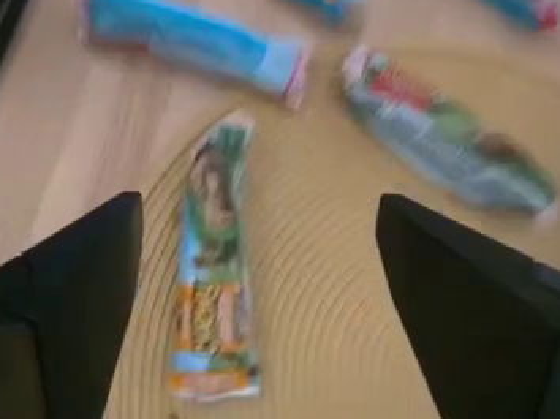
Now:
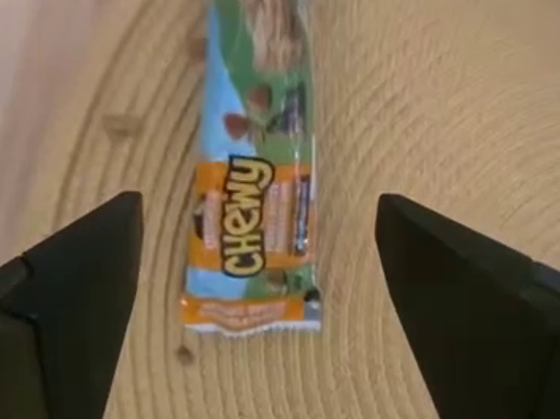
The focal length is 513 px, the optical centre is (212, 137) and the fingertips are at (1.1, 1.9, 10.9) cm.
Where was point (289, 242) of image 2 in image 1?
[233, 334]
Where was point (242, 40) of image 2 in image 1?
[199, 214]
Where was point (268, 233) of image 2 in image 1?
[220, 328]
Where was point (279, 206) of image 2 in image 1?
[226, 311]
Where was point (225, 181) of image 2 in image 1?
[192, 296]
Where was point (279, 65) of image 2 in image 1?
[220, 226]
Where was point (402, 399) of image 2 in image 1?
out of view
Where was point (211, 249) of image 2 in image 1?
[186, 338]
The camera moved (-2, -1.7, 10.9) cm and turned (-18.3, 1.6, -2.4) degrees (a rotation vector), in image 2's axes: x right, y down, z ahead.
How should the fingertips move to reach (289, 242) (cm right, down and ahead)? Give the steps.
Same point in image 1: (233, 334)
Lens distortion: small
Without the rotation = (233, 334) rotated by (18.3, -1.6, 2.4) degrees = (213, 162)
Shift in y = 162 − 242 = -80 px
Pixels from centre = 162 − 137 = 25 px
Depth = (focal length × move down − pixels from centre × move ahead) / shift = (513 × (-1.7) − 25 × 10.9) / (-80) = (-872.1 − 272.5) / (-80) = -1144.6 / (-80) = 14.3 cm
Right of the camera = (x − centre x) × depth / focal length = (289 − 212) × 14.3 / 513 = 2.1 cm
Down from the camera = (y − centre y) × depth / focal length = (242 − 137) × 14.3 / 513 = 2.9 cm
From the fingertips = (right, down, depth) − fingertips = (2.1, 2.9, 14.3) − (1.1, 1.9, 10.9) = (1.0, 1.0, 3.4) cm
Between the fingers? no
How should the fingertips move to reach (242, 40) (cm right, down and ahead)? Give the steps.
Same point in image 1: (199, 214)
Lens distortion: small
Without the rotation = (199, 214) rotated by (18.3, -1.6, 2.4) degrees = (185, 48)
Shift in x = 185 − 242 = -57 px
Pixels from centre = 185 − 212 = -27 px
Depth = (focal length × move right − pixels from centre × move ahead) / shift = (513 × (-2) − (-27) × 10.9) / (-57) = (-1026 − (-294.3)) / (-57) = -731.7 / (-57) = 12.8 cm
Right of the camera = (x − centre x) × depth / focal length = (242 − 212) × 12.8 / 513 = 0.7 cm
Down from the camera = (y − centre y) × depth / focal length = (40 − 137) × 12.8 / 513 = -2.4 cm
From the fingertips = (right, down, depth) − fingertips = (0.7, -2.4, 12.8) − (1.1, 1.9, 10.9) = (-0.4, -4.3, 1.9) cm
Between the fingers? no
